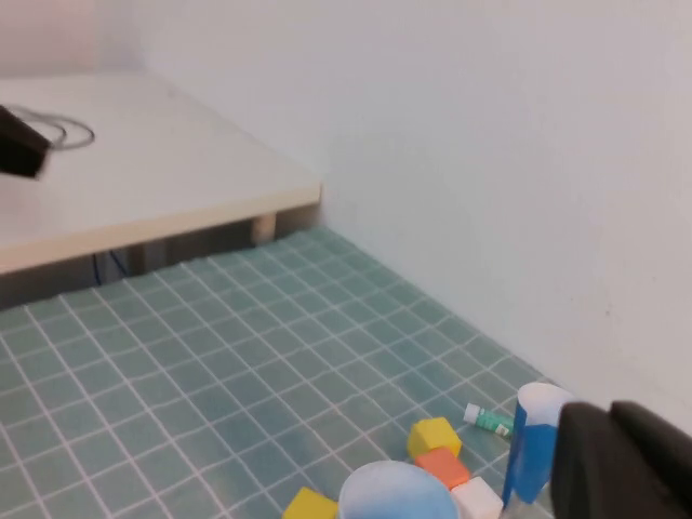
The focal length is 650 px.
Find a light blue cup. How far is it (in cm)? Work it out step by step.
Pixel: (385, 489)
Edges: (342, 490), (448, 490)
Apparent span = 448 - 342 = 106 px
Actual span ≈ 6.9 cm
Depth = focal length · actual span / apparent span = 650 · 6.9 / 106 = 42.3 cm
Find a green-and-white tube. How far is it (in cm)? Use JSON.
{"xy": [477, 415], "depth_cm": 63.7}
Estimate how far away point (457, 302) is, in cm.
79.8
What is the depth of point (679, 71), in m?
0.55
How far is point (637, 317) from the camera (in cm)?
63.1
